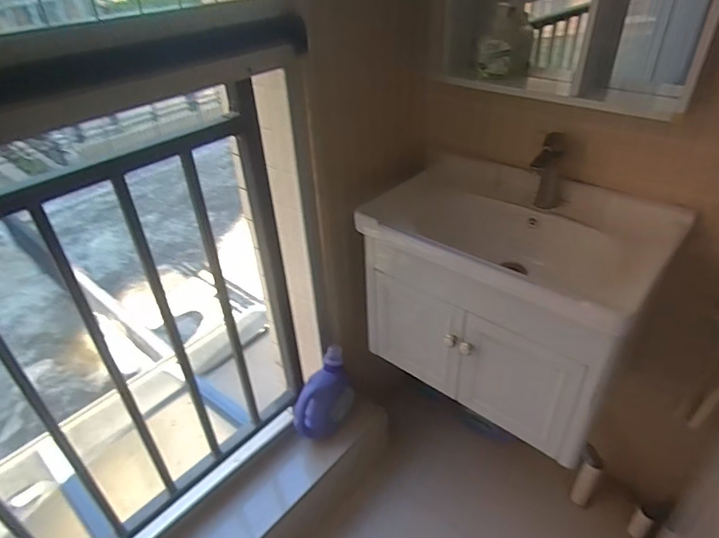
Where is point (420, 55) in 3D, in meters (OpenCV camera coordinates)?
(0.154, -0.538, 1.195)

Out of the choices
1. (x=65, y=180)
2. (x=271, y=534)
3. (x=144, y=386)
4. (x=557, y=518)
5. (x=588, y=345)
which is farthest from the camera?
(x=144, y=386)

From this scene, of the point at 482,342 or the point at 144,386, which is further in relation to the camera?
the point at 144,386

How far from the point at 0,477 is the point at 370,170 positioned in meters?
2.27

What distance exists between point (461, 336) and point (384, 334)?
9.64 inches

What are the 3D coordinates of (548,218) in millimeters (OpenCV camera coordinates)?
(441, -118, 1106)

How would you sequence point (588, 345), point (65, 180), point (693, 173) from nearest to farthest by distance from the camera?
point (65, 180) < point (588, 345) < point (693, 173)

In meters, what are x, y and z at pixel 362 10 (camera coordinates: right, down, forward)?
(0.006, -0.555, 1.016)

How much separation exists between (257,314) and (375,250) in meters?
1.83

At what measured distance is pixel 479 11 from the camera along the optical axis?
1.11 metres

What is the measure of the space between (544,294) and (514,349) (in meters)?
0.18

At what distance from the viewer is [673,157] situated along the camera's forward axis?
996 millimetres

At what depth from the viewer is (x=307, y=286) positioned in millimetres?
1276

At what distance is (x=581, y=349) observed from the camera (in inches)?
33.44

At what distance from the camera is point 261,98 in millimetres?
1059

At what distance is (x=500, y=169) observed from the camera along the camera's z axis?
1.22m

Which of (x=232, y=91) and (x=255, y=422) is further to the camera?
(x=255, y=422)

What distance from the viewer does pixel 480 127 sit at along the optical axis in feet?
3.97

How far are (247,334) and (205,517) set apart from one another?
1.61m

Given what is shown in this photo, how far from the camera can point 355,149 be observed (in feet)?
3.71

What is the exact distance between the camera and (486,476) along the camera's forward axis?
1.52m

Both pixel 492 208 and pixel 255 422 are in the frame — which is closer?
pixel 492 208

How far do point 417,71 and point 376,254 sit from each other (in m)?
0.49
